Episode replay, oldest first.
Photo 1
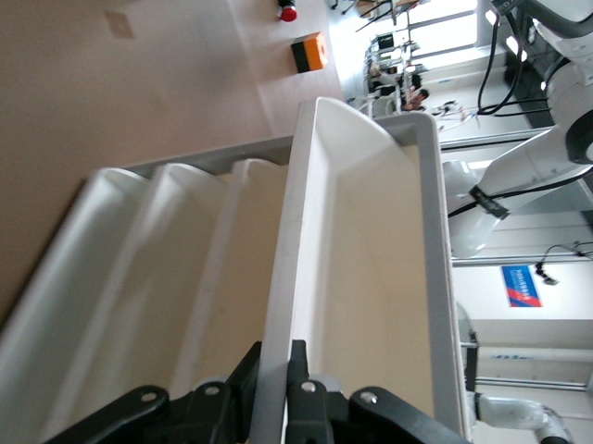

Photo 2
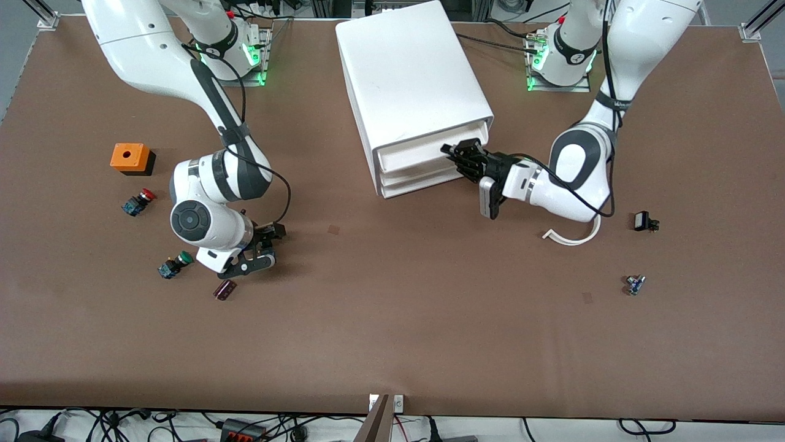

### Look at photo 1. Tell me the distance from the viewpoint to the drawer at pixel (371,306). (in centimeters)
Roughly 23.3 centimeters.

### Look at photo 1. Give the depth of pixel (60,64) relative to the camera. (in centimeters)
The camera is 29.7 centimeters from pixel (60,64).

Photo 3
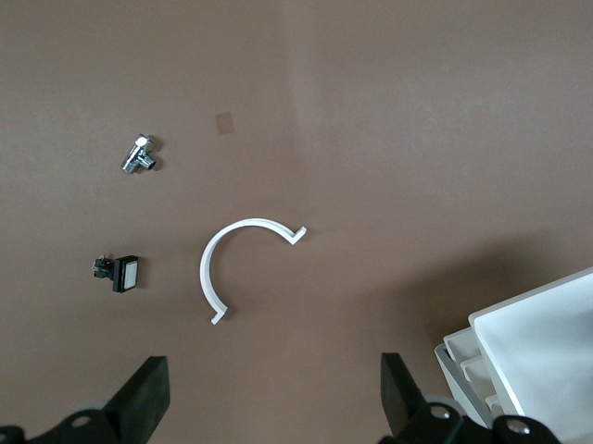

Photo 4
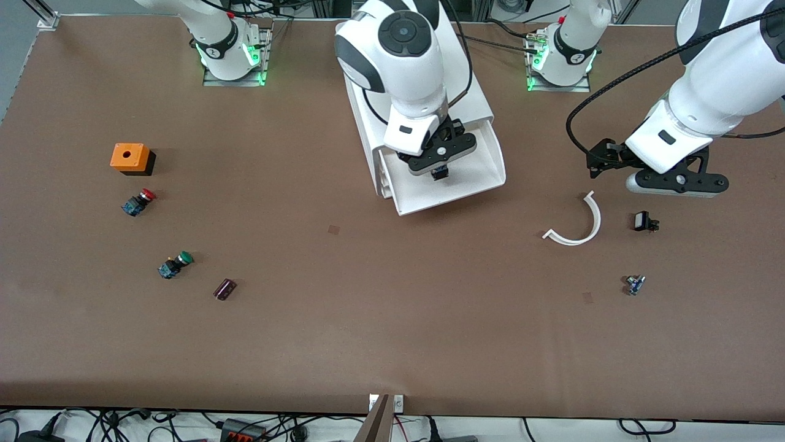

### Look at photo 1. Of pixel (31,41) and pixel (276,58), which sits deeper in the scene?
My answer is pixel (276,58).

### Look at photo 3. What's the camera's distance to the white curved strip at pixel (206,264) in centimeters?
Maybe 53.1 centimeters.

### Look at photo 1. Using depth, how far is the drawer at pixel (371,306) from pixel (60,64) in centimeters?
Estimated: 31.6 centimeters.

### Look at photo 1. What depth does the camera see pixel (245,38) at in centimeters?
Its depth is about 62.7 centimeters.

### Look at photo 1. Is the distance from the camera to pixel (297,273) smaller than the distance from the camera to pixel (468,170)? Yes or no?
yes

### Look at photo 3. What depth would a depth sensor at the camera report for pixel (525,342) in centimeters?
I'd say 33.2 centimeters.

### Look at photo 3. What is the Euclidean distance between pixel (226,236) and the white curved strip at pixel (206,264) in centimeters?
Estimated: 5.1 centimeters.

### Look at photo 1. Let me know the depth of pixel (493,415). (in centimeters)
About 130.1 centimeters.

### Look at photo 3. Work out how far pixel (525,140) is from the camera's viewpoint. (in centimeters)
Roughly 50.4 centimeters.

